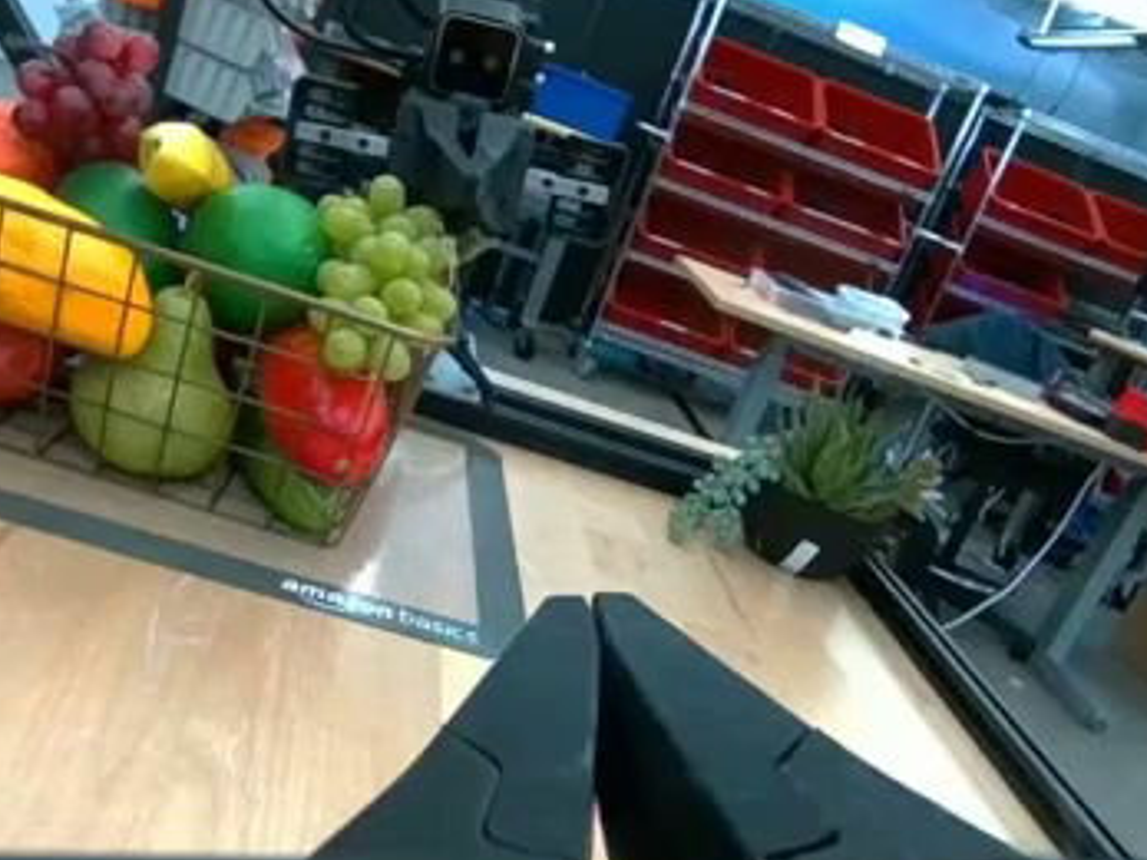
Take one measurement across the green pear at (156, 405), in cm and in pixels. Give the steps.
True size ≈ 6.9 cm
Opposite edges: (103, 454), (213, 354)
Apparent size = √((213 - 103)² + (454 - 354)²) = 149 px
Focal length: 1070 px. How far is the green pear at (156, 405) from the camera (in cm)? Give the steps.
Depth = focal length × true size / apparent size = 1070 × 6.9 / 149 = 49.6 cm
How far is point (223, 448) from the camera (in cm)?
52.3
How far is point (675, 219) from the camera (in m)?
4.428
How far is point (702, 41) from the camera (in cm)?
432.4
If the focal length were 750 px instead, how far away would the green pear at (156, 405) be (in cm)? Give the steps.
Depth = focal length × true size / apparent size = 750 × 6.9 / 149 = 34.7 cm
